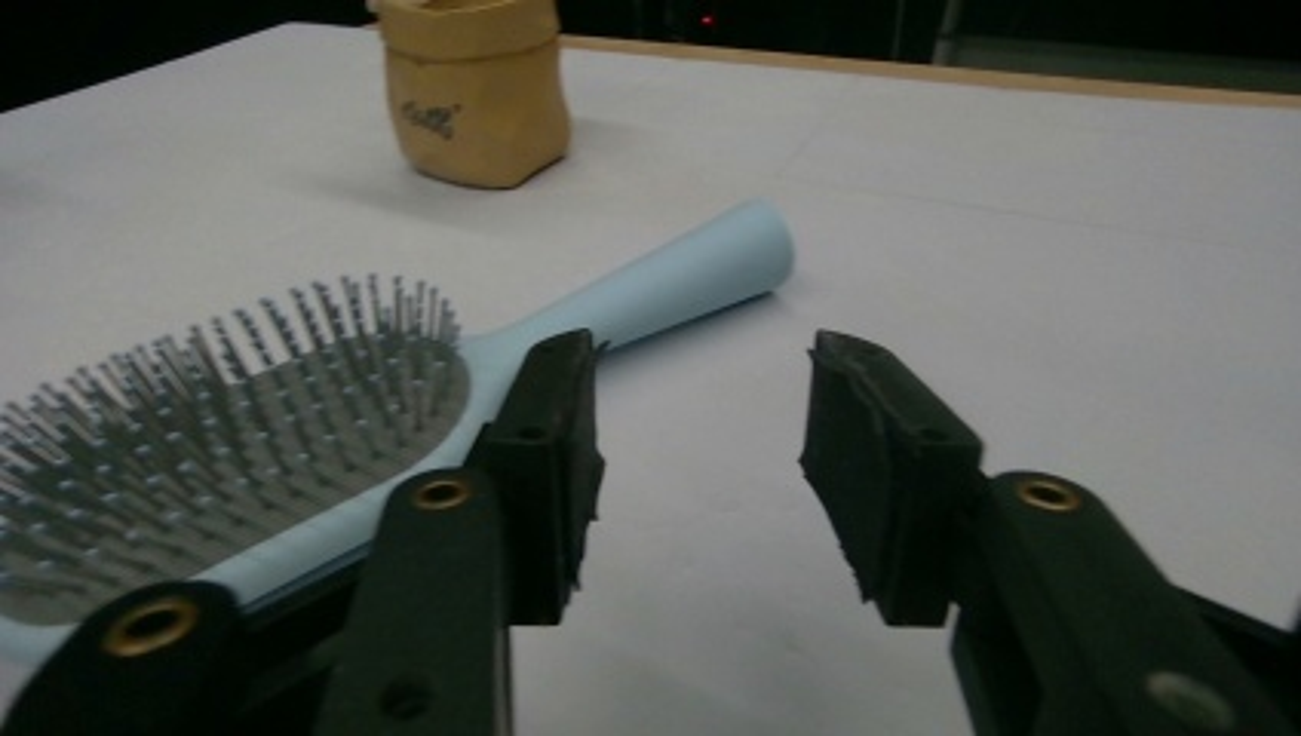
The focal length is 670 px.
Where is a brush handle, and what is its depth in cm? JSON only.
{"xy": [725, 265], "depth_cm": 21.0}
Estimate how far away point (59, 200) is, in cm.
32.6
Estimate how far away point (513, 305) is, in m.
0.23
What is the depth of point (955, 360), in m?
0.20
